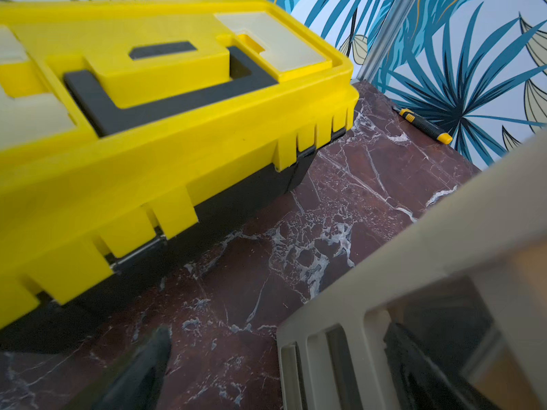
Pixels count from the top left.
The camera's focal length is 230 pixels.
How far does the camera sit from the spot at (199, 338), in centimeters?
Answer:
23
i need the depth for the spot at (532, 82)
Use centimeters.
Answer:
46
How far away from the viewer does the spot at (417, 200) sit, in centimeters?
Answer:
43
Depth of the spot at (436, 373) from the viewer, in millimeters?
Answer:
66
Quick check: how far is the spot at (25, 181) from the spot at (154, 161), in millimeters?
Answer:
48
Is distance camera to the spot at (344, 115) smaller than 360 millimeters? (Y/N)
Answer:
Y
